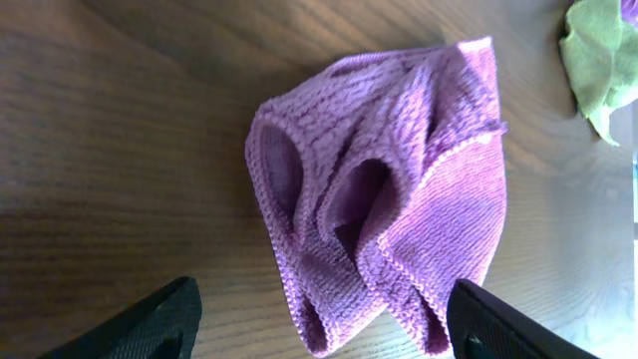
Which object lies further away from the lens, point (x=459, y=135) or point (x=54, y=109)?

Point (x=459, y=135) is the more distant one.

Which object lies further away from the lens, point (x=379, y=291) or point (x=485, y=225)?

Point (x=485, y=225) is the more distant one.

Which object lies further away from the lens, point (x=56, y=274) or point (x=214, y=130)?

Point (x=214, y=130) is the more distant one.

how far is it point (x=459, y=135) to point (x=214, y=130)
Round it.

Straight line: 3 in.

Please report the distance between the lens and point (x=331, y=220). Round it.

The camera is 5 in from point (x=331, y=220).

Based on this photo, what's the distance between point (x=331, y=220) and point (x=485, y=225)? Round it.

Somewhere around 4 in.

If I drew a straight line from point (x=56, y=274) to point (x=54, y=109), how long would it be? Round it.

I'd say 2 in.

